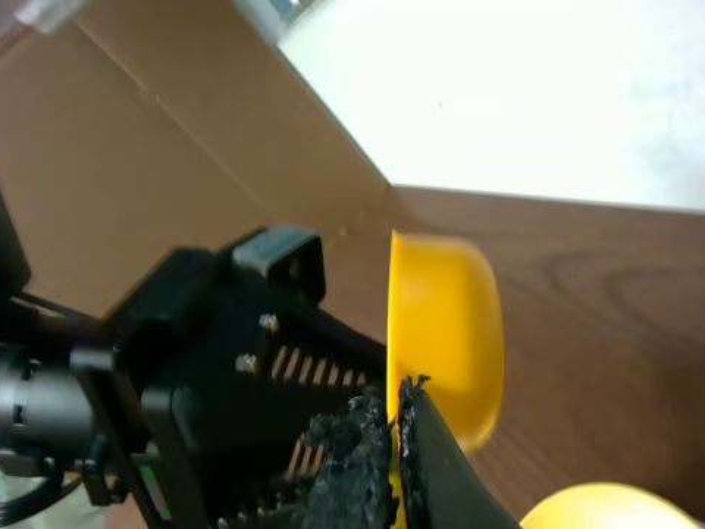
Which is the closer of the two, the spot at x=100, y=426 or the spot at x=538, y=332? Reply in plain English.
I'd say the spot at x=100, y=426.

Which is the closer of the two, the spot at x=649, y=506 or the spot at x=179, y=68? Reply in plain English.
I'd say the spot at x=649, y=506.

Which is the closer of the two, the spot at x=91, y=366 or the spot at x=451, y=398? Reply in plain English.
I'd say the spot at x=451, y=398.

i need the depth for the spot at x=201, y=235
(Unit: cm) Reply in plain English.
It's 87.5 centimetres away.

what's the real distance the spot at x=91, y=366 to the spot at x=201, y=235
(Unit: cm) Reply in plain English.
I get 77.4 centimetres.

